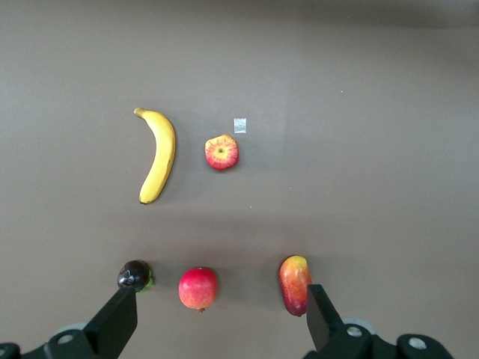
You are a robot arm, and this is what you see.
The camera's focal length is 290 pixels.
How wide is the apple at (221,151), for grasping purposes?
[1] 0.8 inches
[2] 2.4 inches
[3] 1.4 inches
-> 2
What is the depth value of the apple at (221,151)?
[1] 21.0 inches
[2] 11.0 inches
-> 1
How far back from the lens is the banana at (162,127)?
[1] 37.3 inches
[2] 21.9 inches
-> 2
